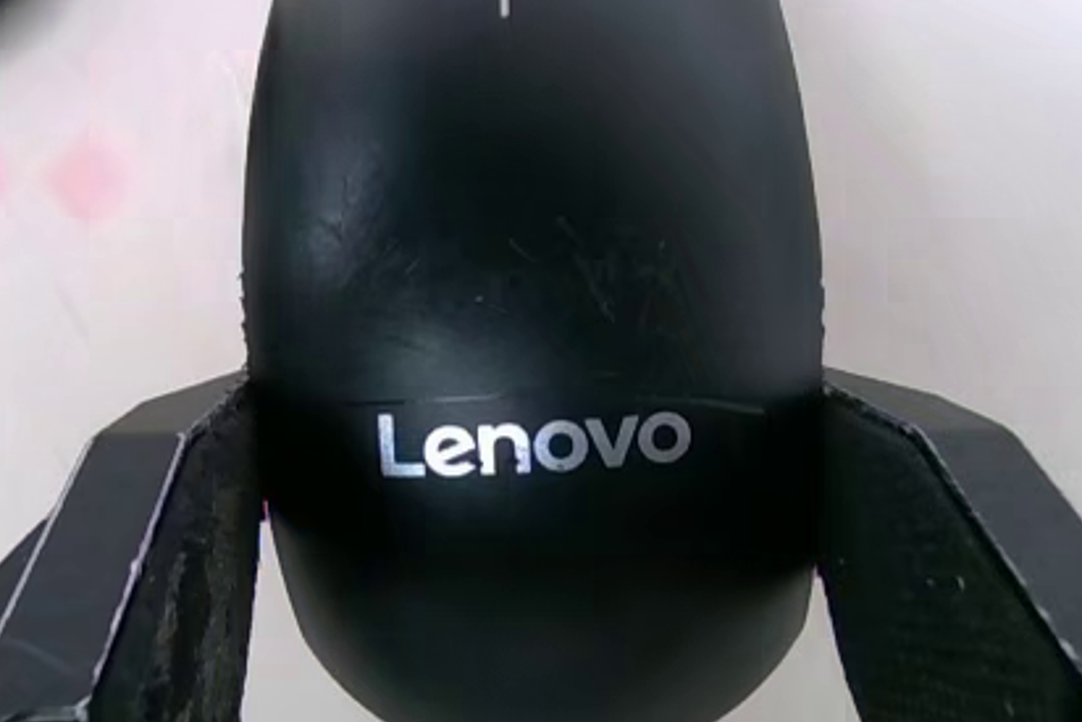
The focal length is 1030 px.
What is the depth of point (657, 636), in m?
0.084
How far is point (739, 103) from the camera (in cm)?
9.2
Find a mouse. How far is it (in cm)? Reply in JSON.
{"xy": [534, 250], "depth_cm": 8.5}
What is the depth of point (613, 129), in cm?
8.7
